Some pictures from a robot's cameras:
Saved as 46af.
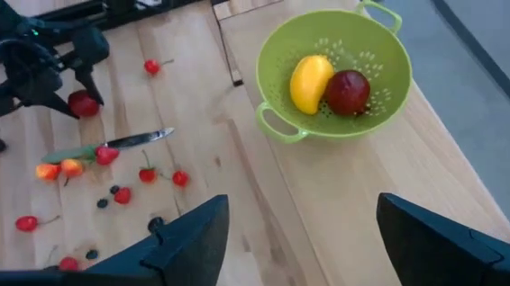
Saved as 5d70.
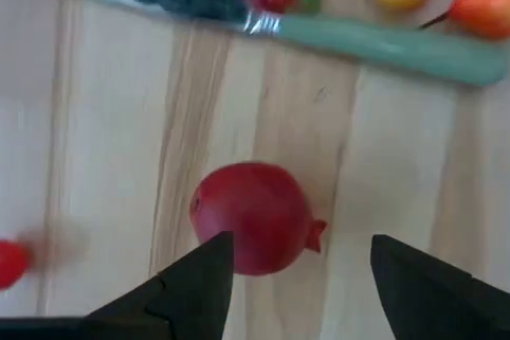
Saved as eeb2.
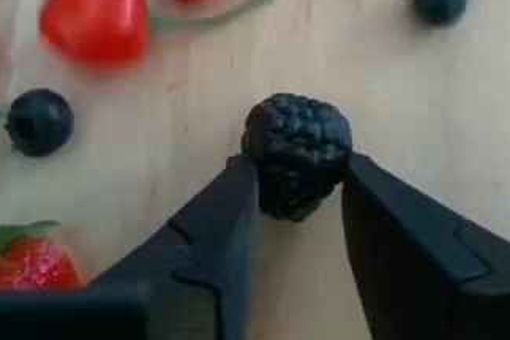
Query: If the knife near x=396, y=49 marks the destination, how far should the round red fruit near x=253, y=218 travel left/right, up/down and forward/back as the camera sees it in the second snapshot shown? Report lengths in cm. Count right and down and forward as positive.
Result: [5.9, -6.9, 2.0]
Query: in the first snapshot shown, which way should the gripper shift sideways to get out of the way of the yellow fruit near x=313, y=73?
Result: left
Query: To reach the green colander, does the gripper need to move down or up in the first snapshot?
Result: up
